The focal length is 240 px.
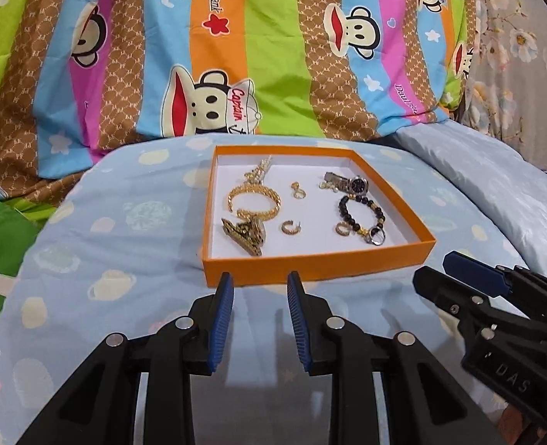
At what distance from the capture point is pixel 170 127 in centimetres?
43.0

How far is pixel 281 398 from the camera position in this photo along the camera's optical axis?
0.115m

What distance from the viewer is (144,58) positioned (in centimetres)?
38.2

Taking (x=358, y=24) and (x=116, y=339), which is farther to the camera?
(x=358, y=24)

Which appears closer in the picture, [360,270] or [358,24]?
[360,270]

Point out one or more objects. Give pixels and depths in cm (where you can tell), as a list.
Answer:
- gold bangle [254,203]
- black bead bracelet [362,216]
- pearl-and-gold chain [259,170]
- silver watch [348,183]: 29.2 cm
- orange-rimmed tray [317,265]: 17.2 cm
- striped monkey-print quilt [240,62]: 44.1 cm

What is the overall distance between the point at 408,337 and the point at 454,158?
0.513 meters

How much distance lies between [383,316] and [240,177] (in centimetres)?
23.0

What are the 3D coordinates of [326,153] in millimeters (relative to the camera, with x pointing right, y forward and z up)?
(80, 338, 102)

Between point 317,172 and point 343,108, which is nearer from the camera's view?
point 317,172

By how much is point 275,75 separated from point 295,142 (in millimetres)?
191

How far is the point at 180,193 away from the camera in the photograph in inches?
10.38

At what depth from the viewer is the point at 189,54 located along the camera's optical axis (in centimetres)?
38.9

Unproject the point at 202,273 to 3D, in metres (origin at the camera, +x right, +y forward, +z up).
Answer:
(-0.057, 0.182, -0.042)

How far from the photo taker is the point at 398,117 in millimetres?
522

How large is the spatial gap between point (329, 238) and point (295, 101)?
0.403 meters

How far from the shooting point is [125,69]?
395 millimetres

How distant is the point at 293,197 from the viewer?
276mm
